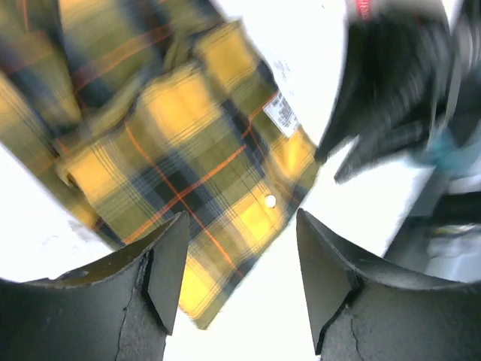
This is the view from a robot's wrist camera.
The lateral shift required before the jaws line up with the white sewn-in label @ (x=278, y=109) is 4.1 cm right.
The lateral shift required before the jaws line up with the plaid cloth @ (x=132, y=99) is 9.5 cm left.
